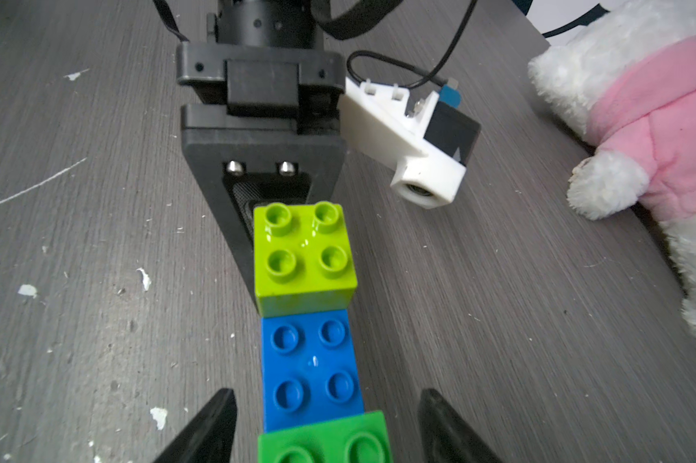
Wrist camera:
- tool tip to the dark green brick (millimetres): 30
